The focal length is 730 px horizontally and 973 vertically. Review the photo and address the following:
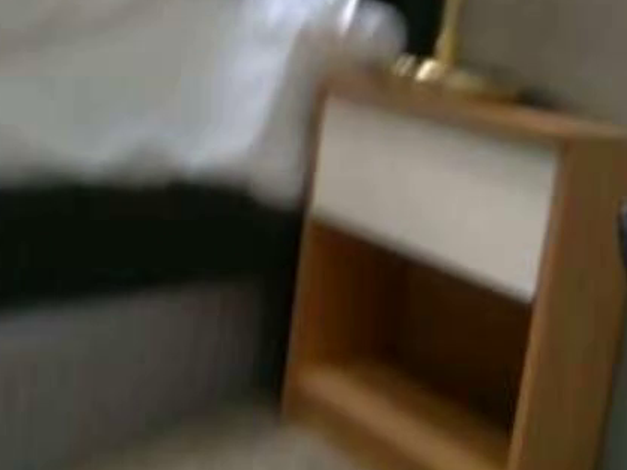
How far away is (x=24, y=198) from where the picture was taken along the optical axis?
79.4cm

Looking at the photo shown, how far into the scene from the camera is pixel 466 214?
932 millimetres

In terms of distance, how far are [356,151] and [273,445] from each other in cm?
35.7

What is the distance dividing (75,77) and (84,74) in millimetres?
11

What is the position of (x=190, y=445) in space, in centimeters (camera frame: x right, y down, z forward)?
(-18.0, 23.0, 105.6)

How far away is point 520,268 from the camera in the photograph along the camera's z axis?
894 mm

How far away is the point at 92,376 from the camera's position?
926 mm

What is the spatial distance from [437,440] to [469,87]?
1.264 ft

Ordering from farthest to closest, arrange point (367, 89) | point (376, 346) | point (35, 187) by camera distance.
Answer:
point (376, 346)
point (367, 89)
point (35, 187)

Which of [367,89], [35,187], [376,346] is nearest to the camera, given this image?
[35,187]

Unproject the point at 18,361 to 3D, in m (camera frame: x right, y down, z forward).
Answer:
(-0.344, 0.111, 0.826)

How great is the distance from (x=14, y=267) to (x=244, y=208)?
0.369 meters

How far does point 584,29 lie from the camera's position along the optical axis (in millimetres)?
1127

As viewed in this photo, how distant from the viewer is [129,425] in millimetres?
1008

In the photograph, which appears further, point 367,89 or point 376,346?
point 376,346

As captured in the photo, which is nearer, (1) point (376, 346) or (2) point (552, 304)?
(2) point (552, 304)

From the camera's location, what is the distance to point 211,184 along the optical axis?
1.008 meters

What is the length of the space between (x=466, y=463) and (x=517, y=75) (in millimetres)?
471

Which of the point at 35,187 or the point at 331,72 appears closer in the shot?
the point at 35,187

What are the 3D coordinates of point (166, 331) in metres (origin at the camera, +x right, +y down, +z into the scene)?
(-0.208, 0.102, 1.021)

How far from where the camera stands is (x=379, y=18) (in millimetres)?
1166

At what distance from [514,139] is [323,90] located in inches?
11.70

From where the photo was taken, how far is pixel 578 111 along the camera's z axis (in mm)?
1137
